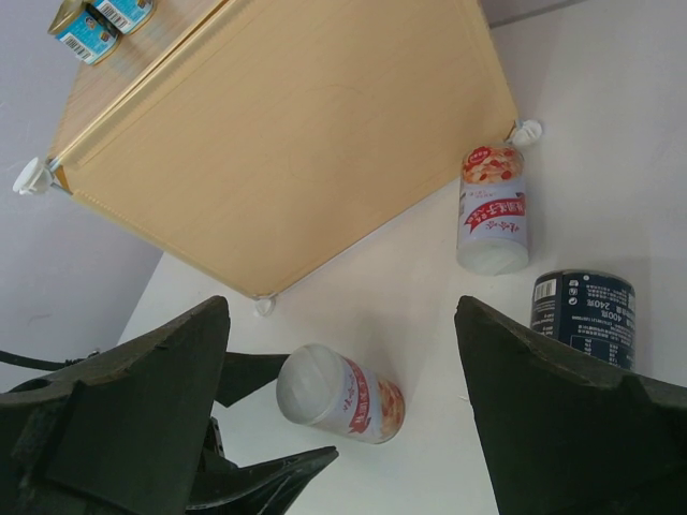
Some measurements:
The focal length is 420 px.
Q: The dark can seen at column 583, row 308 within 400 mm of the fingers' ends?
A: yes
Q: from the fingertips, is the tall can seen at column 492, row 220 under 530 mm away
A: yes
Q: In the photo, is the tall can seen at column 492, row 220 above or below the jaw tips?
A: above
